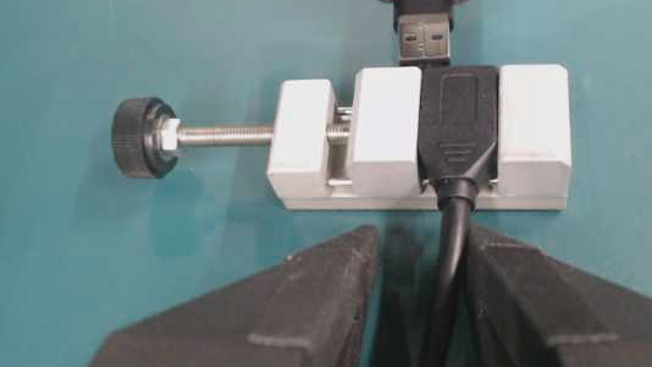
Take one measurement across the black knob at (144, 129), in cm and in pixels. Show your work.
Physical size ~ 1.9 cm
Endpoints: (144, 98), (144, 177)
Apparent size = 177 - 98 = 79 px
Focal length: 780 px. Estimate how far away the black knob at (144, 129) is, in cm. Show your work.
Depth = focal length * physical size / apparent size = 780 * 1.9 / 79 = 18.8 cm
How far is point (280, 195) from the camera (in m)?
0.182
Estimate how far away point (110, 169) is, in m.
0.206
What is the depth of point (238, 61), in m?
0.219
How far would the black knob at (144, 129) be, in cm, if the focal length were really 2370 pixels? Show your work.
Depth = focal length * physical size / apparent size = 2370 * 1.9 / 79 = 57.0 cm
